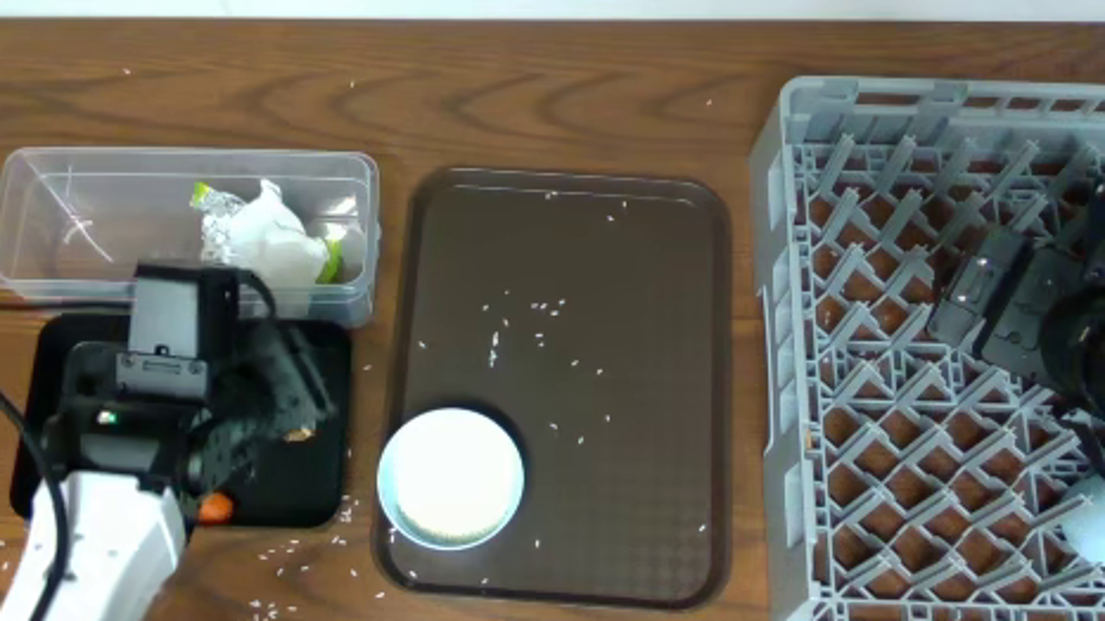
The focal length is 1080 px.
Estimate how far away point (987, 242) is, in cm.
57.3
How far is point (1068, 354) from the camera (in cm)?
52.3
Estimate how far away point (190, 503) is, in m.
0.57
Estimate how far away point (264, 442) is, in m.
0.73
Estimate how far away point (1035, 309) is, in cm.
55.9
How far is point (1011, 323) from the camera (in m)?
0.56
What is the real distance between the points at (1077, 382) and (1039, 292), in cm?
6.0
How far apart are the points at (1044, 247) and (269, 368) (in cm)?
46.1
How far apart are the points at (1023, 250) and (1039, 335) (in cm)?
4.5
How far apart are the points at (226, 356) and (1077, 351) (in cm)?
44.8
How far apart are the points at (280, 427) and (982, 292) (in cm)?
43.3
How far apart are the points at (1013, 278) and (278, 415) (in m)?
0.45
